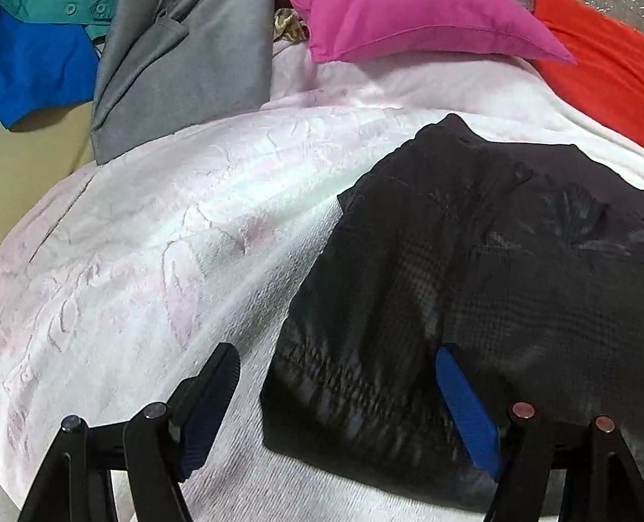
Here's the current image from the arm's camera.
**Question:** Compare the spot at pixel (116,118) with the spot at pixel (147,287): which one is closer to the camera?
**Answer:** the spot at pixel (147,287)

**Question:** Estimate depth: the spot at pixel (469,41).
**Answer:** 29.6 cm

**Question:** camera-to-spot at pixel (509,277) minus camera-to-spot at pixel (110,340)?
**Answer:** -4.2 cm

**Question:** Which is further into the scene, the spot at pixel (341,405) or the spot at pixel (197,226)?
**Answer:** the spot at pixel (197,226)

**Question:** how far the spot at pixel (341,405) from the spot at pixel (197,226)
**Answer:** 18.9 cm

